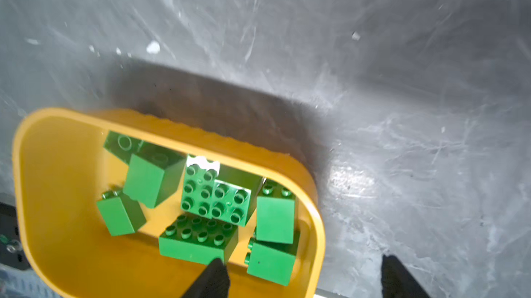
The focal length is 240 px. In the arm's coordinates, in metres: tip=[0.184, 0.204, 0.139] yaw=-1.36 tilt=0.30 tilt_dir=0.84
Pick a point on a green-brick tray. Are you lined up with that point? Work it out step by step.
Green-brick tray: at (49, 120)
Going straight down, the gripper lands at: (324, 156)
Error right in the picture ≈ -0.199 m
Error up in the picture ≈ 0.037 m
Picture right, in the arm's axes = (cos(yaw), sin(yaw)) = (cos(-1.36), sin(-1.36)) = (0.209, -0.978)
Picture up, in the arm's axes = (-sin(yaw), cos(yaw)) = (0.978, 0.209)
Move = error right × picture right + error up × picture up = -0.199 × (0.209, -0.978) + 0.037 × (0.978, 0.209) = (-0.005, 0.202) m
Goal = tip + move = (0.184, 0.204) + (-0.005, 0.202) = (0.179, 0.406) m
Length of the move = √((-0.005)² + 0.202²) = 0.202 m
Lined up (within 0.02 m)? 0.202 ≥ 0.02, so no
